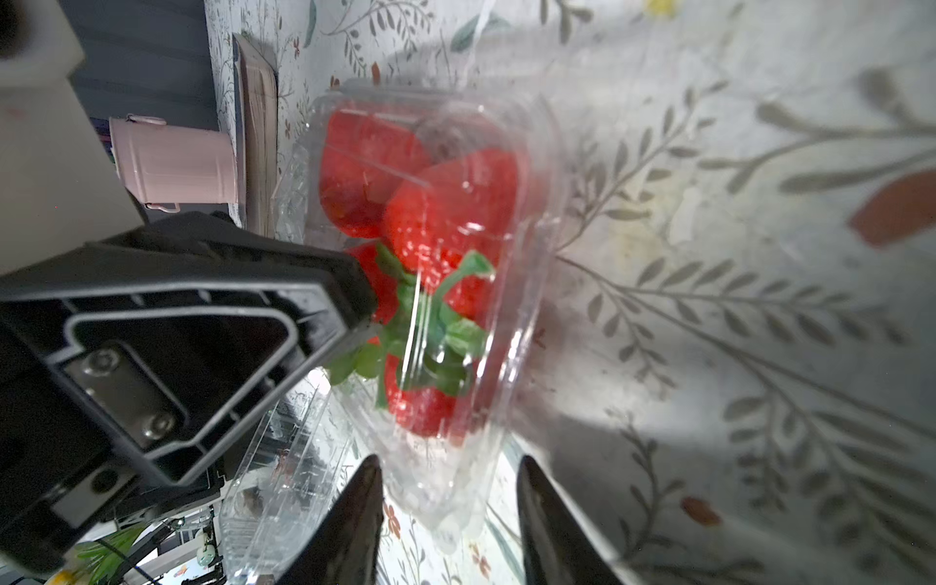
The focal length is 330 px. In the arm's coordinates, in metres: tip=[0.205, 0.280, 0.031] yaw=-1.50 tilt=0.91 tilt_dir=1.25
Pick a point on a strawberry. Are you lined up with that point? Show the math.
Strawberry: pixel (427, 222)
Where the gripper would land, going straight down: (503, 445)
Gap right in the image ≈ -0.004 m
Gap up in the image ≈ 0.067 m
Image right, in the arm's axes = (cos(yaw), sin(yaw)) = (cos(-1.50), sin(-1.50)) = (0.071, -0.997)
Image up, in the arm's axes = (-sin(yaw), cos(yaw)) = (0.997, 0.071)
Move = gap right × image right + gap up × image up = -0.004 × (0.071, -0.997) + 0.067 × (0.997, 0.071) = (0.067, 0.009) m
Target = tip + move = (0.205, 0.280) + (0.067, 0.009) = (0.272, 0.289) m
Distance to move = √(0.067² + 0.009²) = 0.068 m
Lined up (within 0.02 m)? 0.068 ≥ 0.02, so no
